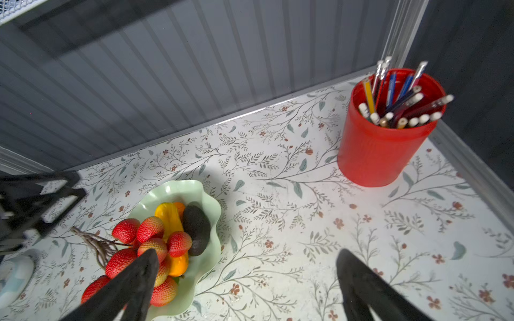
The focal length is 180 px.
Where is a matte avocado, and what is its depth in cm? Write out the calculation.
Pixel: (196, 229)
Edges: (192, 202), (202, 252)
Size in pixels = sqrt((202 - 192)**2 + (252 - 202)**2) = 51 px
Actual size ~ 9.4 cm
Distance = focal length * actual size / size in pixels = 180 * 9.4 / 51 = 33.2 cm
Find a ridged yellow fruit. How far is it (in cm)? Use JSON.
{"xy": [167, 215], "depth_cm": 33.1}
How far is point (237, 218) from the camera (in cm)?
37.4
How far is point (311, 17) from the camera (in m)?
0.394
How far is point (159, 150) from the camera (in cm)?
55.4
